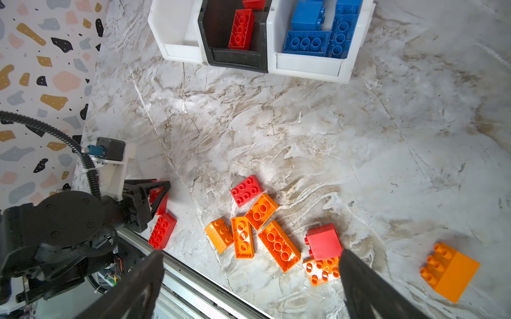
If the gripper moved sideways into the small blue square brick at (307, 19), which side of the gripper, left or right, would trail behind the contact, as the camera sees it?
Left.

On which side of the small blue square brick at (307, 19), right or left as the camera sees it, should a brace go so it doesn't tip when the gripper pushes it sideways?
Right.

